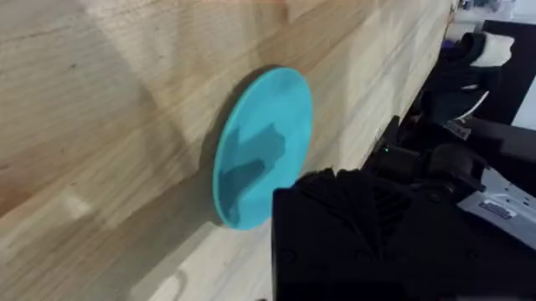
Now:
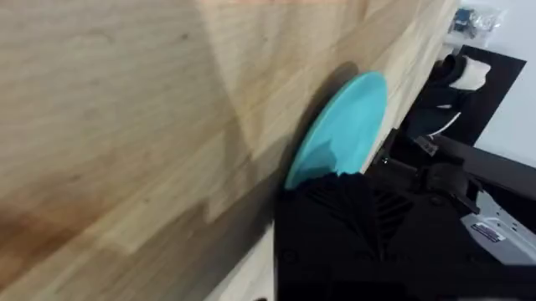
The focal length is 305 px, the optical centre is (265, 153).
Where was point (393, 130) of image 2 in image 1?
[395, 117]
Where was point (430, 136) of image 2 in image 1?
[461, 120]
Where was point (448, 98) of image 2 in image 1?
[471, 78]
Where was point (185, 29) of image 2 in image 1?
[72, 61]
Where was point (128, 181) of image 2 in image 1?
[51, 169]
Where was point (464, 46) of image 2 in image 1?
[487, 21]
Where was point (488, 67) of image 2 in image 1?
[511, 40]
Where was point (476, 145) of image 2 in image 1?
[514, 124]
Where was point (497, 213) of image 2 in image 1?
[506, 189]
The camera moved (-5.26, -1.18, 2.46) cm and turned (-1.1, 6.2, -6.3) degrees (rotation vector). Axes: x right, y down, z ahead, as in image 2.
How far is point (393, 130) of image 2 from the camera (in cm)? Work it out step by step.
In image 1: (395, 117)
Lens distortion: small
With the camera's turn undone = (395, 117) rotated by (1.1, -6.2, 6.3) degrees = (361, 125)
Disparity in x = 361 - 393 = -32 px
Pixels from centre = 361 - 265 = 96 px
Depth = (focal length × move right - pixels from centre × move ahead) / disparity = (305 × (-5.26) - 96 × 2.46) / (-32) = (-1604.3 - 236.16) / (-32) = -1840.46 / (-32) = 57.5 cm
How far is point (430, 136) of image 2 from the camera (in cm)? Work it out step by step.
In image 1: (461, 120)
Lens distortion: small
With the camera's turn undone = (461, 120) rotated by (1.1, -6.2, 6.3) degrees = (420, 135)
Disparity in x = 420 - 430 = -10 px
Pixels from centre = 420 - 265 = 155 px
Depth = (focal length × move right - pixels from centre × move ahead) / disparity = (305 × (-5.26) - 155 × 2.46) / (-10) = (-1604.3 - 381.3) / (-10) = -1985.6 / (-10) = 198.6 cm
